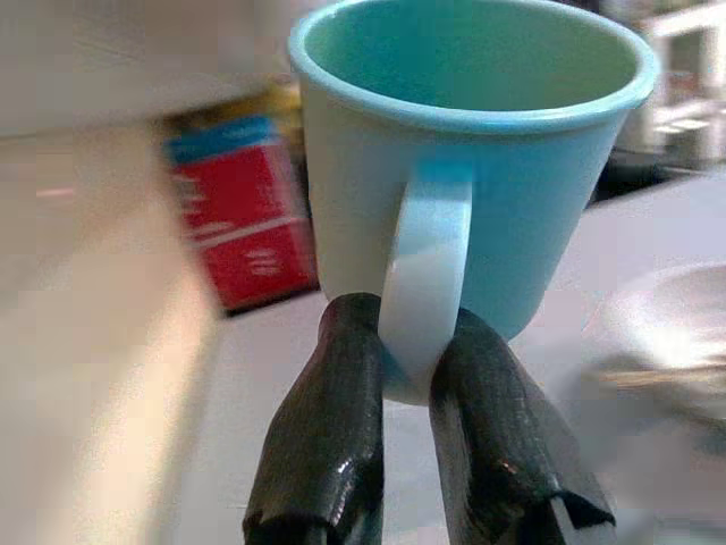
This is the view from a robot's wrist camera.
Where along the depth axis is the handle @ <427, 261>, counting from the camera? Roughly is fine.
8 cm

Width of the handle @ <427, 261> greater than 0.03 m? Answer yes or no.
no

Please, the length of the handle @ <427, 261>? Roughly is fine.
4 cm

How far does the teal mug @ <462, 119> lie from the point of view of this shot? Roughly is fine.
8 cm

